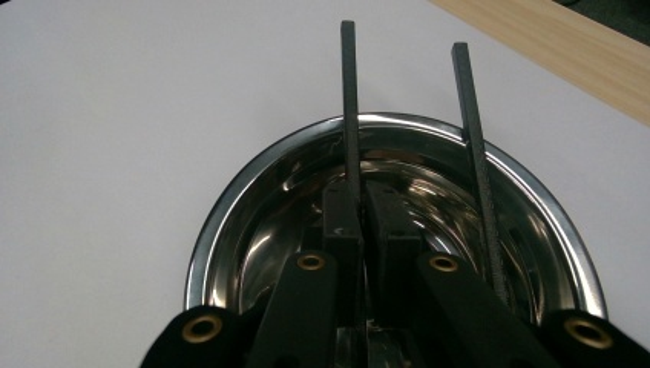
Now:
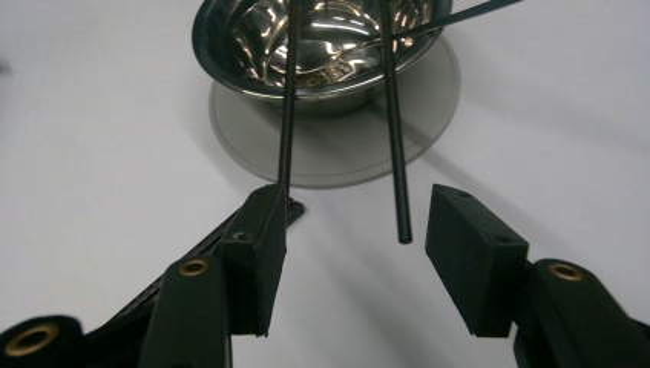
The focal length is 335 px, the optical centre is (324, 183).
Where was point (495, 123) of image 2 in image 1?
out of view
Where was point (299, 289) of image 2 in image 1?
out of view
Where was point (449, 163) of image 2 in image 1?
out of view
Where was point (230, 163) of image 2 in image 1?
out of view
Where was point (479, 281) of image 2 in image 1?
on the gripper
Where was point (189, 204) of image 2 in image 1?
out of view
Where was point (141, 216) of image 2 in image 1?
out of view
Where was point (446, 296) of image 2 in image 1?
out of view
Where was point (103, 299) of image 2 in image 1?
out of view
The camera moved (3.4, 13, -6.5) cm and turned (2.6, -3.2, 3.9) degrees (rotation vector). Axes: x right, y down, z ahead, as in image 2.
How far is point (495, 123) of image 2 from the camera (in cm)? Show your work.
In image 1: out of view, so can't triangulate
Estimated depth ~ 18.5 cm
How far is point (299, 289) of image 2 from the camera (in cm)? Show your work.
In image 1: out of view, so can't triangulate
Estimated depth ~ 15.6 cm
